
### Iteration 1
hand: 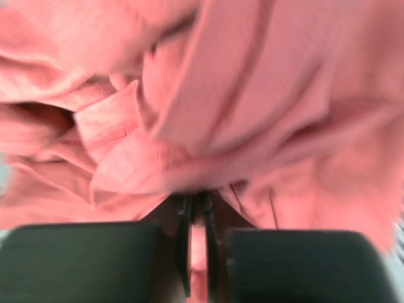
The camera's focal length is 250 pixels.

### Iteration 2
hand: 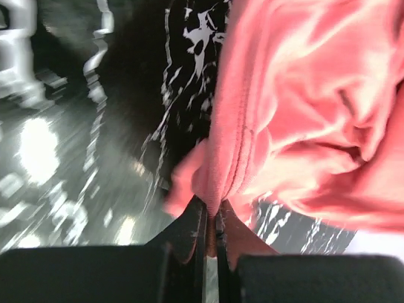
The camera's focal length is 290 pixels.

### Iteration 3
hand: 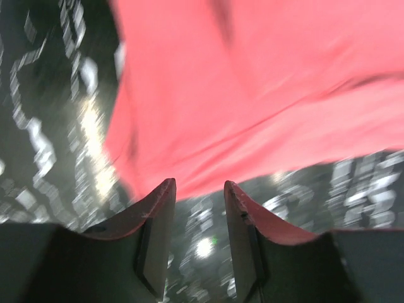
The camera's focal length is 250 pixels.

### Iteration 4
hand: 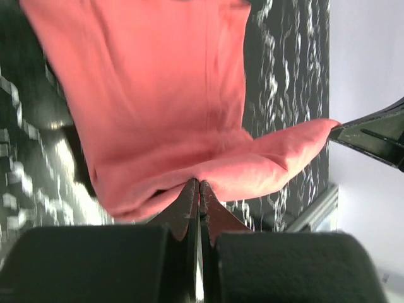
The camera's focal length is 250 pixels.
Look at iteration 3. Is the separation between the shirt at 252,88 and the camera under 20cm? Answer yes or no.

no

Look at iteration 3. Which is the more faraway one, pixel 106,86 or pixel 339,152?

pixel 339,152

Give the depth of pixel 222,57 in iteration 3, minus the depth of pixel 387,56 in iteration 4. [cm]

-35.9

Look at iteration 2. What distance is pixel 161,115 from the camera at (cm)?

19.2

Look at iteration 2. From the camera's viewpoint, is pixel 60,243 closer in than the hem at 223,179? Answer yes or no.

no

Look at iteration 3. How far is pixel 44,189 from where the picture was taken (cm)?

24.4

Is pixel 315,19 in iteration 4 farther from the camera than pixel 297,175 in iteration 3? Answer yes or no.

yes

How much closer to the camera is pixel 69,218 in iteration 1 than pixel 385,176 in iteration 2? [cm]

9.1

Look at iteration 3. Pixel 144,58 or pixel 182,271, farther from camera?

pixel 182,271

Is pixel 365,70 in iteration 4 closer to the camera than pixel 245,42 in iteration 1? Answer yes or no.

no

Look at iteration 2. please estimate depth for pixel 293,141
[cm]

22.7

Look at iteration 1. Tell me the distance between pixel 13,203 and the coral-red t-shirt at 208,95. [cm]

16.0

